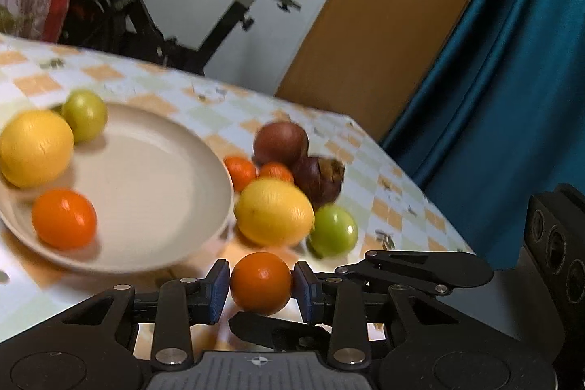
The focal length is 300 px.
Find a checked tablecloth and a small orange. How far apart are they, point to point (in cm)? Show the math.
Checked tablecloth: at (43, 83), depth ≈ 28.4 cm
Small orange: at (260, 282), depth ≈ 14.6 cm
Difference in the image plane ≈ 32.5 cm
Depth difference = 28.4 - 14.6 = 13.8 cm
Total distance = √(difference in the image plane² + depth difference²) = √(32.5² + 13.8²) = 35.3 cm
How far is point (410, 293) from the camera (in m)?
0.090
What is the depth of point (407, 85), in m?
0.695
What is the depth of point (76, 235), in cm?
14.8
